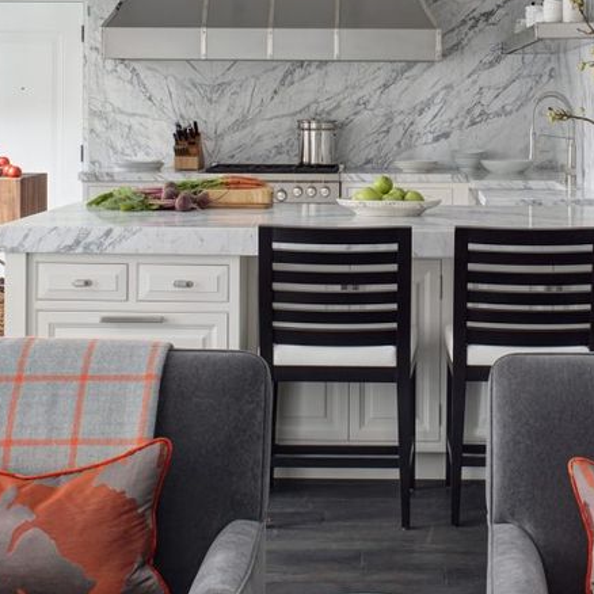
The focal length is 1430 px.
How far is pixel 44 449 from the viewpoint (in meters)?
2.53

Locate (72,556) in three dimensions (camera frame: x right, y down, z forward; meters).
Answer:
(-0.36, 0.42, 2.33)

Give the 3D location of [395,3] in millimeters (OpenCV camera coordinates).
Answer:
(575, -1712, 8405)

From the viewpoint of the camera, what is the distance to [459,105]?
8850mm

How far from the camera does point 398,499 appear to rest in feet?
15.8

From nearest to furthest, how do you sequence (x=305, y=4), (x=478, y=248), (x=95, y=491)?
(x=95, y=491) < (x=478, y=248) < (x=305, y=4)

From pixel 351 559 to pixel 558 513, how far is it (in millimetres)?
1708

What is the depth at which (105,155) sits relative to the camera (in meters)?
8.99

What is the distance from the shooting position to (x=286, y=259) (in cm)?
440

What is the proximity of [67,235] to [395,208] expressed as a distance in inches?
44.2

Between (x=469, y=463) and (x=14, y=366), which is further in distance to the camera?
(x=469, y=463)

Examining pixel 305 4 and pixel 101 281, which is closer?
pixel 101 281

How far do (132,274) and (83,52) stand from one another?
4.60 meters

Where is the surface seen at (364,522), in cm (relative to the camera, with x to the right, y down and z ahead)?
(21, 72, 451)

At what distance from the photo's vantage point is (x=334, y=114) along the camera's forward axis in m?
8.89

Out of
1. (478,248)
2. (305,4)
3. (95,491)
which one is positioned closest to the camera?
(95,491)

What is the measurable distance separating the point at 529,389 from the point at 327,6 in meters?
6.21

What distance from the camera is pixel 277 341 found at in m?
4.47

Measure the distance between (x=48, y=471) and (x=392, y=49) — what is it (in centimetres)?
612

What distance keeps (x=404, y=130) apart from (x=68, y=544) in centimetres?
680

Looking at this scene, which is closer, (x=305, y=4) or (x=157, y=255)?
(x=157, y=255)

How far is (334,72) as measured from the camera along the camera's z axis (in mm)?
8868

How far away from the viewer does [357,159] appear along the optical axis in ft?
29.3
